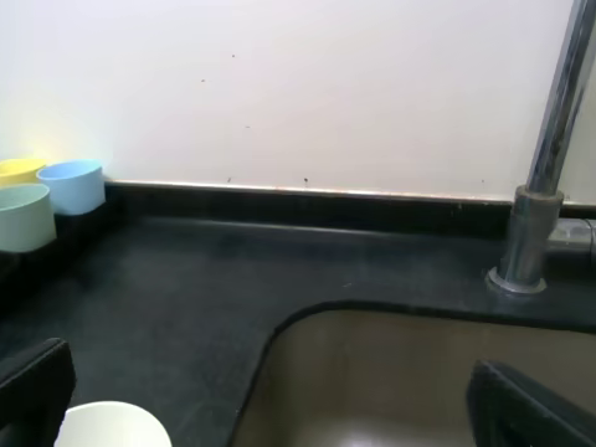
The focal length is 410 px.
Query: If the camera were rotated 180 degrees about its viewing axis, would the faucet at [515, 277] appear to the left of the gripper?
Result: Yes.
Query: Counting the faucet at [515, 277] and the mint cup at [14, 215], how many lie further left in the image than the mint cup at [14, 215]: none or one?
Result: None.
